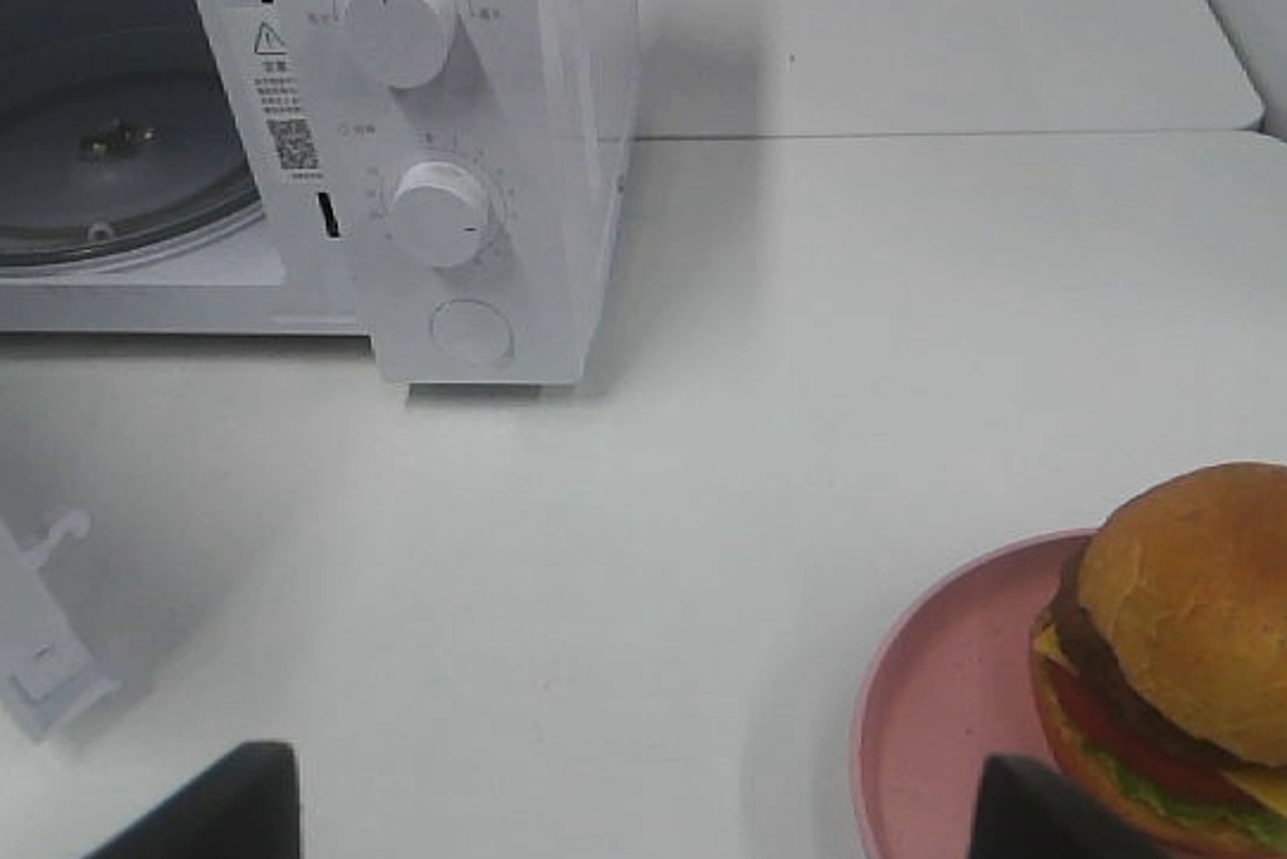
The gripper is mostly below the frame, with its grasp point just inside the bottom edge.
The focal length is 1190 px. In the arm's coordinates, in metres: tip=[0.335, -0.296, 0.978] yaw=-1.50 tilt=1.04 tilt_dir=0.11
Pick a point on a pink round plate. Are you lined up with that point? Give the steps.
Pink round plate: at (940, 784)
Going straight down, the gripper lands: below the picture
Gap right in the picture ≈ 0.087 m
Gap up in the picture ≈ 0.123 m
Picture right, in the arm's axes = (cos(yaw), sin(yaw)) = (cos(-1.50), sin(-1.50)) = (0.071, -0.997)
Picture up, in the arm's axes = (-sin(yaw), cos(yaw)) = (0.997, 0.071)
Move = gap right · picture right + gap up · picture up = 0.087 · (0.071, -0.997) + 0.123 · (0.997, 0.071) = (0.129, -0.078) m
Target = tip + move = (0.335, -0.296) + (0.129, -0.078) = (0.464, -0.374) m
Length of the move = √(0.129² + (-0.078)²) = 0.151 m
Lined up (within 0.02 m)? 0.151 ≥ 0.02, so no
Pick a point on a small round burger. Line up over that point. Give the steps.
Small round burger: at (1238, 650)
Going straight down, the gripper lands: below the picture
Gap right in the picture ≈ 0.151 m
Gap up in the picture ≈ 0.119 m
Picture right, in the arm's axes = (cos(yaw), sin(yaw)) = (cos(-1.50), sin(-1.50)) = (0.071, -0.997)
Picture up, in the arm's axes = (-sin(yaw), cos(yaw)) = (0.997, 0.071)
Move = gap right · picture right + gap up · picture up = 0.151 · (0.071, -0.997) + 0.119 · (0.997, 0.071) = (0.129, -0.142) m
Target = tip + move = (0.335, -0.296) + (0.129, -0.142) = (0.464, -0.438) m
Length of the move = √(0.129² + (-0.142)²) = 0.192 m
Lined up before moving (within 0.02 m)? 0.192 ≥ 0.02, so no
